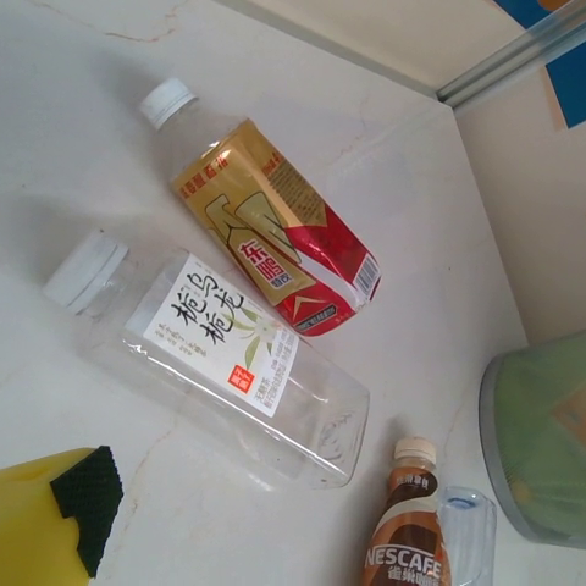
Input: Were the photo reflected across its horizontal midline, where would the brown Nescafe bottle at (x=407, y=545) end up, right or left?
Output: right
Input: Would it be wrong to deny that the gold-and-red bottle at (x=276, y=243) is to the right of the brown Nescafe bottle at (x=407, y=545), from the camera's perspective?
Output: no
